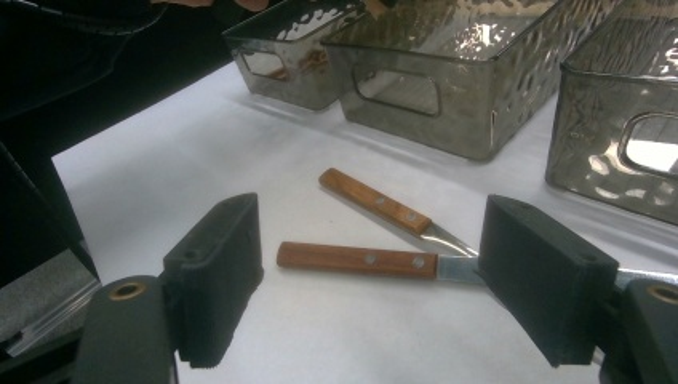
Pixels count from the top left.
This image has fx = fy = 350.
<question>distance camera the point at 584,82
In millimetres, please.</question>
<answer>162 mm</answer>
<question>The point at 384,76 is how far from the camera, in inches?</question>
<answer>11.1 in</answer>
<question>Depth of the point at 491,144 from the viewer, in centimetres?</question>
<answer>23.7 cm</answer>
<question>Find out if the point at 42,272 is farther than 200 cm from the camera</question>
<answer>Nope</answer>
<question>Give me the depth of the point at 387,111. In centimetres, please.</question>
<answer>28.1 cm</answer>
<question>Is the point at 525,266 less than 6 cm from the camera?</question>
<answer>Nope</answer>
